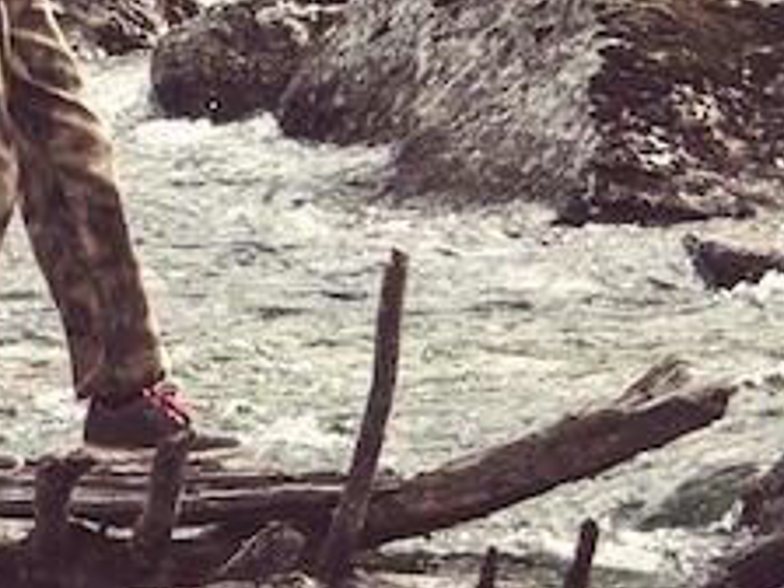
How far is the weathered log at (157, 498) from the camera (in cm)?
553.9
